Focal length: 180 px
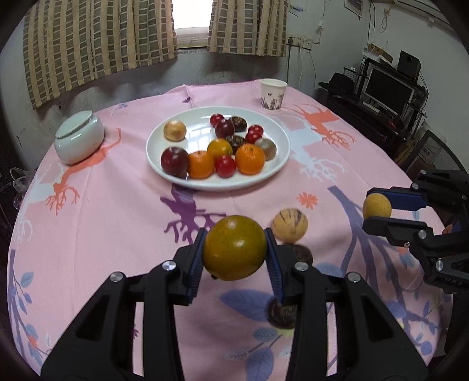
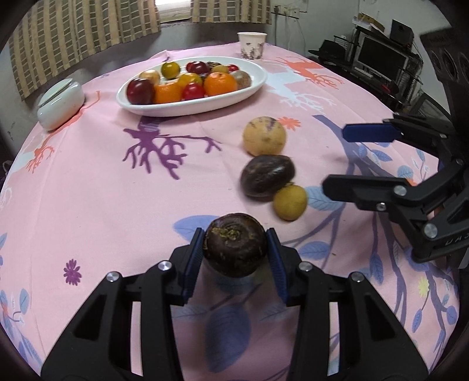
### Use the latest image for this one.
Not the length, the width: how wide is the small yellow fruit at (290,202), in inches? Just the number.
1.1

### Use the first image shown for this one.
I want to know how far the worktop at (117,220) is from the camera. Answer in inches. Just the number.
8.3

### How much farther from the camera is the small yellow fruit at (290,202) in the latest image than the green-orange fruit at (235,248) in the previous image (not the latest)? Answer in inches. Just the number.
1.4

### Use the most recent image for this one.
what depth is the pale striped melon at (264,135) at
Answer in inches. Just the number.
6.0

